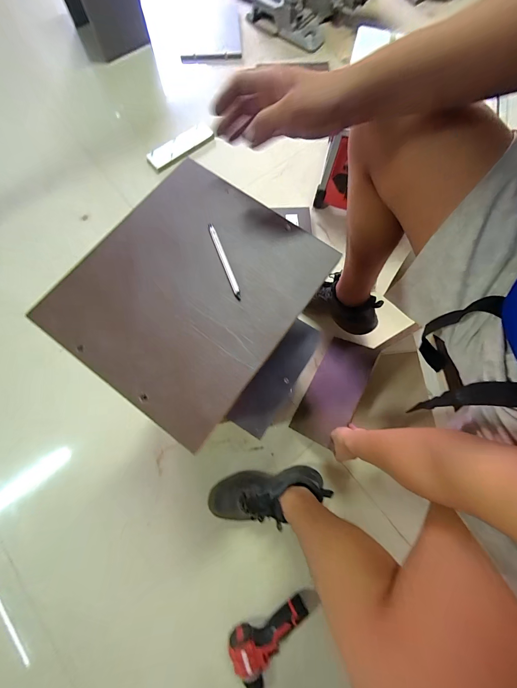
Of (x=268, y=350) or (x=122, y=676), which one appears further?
(x=122, y=676)

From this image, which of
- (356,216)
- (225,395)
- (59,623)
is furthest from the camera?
(59,623)

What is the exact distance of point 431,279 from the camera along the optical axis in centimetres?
46.7

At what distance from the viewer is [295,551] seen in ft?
2.31

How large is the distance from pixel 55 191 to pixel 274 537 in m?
1.36

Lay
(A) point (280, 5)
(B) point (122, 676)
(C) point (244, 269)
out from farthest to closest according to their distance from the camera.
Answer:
(A) point (280, 5), (B) point (122, 676), (C) point (244, 269)

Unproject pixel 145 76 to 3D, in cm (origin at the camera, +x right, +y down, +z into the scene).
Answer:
(-47.5, -112.9, 118.8)

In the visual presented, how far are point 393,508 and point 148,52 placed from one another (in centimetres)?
190.0

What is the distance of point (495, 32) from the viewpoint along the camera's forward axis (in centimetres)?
26.2

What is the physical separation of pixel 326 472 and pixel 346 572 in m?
0.41

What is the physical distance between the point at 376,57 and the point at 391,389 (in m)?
0.75

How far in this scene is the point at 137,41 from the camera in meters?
1.23

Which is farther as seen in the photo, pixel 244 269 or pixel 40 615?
pixel 40 615

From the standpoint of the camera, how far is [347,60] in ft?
4.09

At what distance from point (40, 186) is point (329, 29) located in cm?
140.3

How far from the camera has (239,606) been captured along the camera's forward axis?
67.5 cm

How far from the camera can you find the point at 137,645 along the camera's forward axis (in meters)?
0.65

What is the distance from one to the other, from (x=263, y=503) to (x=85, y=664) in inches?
22.45

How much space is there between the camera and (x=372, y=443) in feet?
1.63

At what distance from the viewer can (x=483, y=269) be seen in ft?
1.32

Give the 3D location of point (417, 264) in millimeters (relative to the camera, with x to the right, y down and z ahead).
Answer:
(265, -133, 470)

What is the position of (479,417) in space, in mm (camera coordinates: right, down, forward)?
(309, 103, 394)

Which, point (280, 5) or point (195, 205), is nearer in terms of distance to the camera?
point (195, 205)
